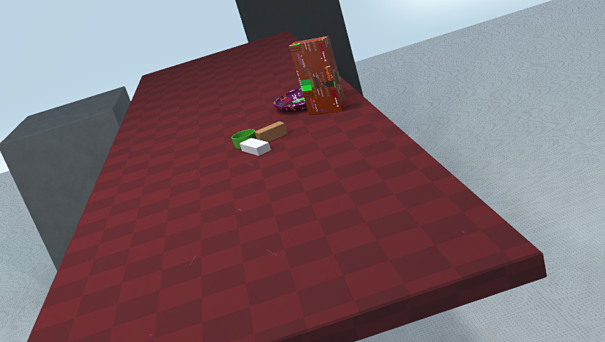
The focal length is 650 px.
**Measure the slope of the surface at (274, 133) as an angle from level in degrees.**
90

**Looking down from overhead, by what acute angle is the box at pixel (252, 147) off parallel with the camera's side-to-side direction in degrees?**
56

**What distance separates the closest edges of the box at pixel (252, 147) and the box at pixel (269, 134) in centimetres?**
0.9

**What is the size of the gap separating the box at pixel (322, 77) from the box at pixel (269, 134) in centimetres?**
8.3

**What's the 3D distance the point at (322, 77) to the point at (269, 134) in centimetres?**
14.9

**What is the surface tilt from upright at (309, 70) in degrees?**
0

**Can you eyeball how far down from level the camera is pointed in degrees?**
20

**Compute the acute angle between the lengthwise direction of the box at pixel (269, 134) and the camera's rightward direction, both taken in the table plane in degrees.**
27

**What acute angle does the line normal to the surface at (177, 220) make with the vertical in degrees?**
0

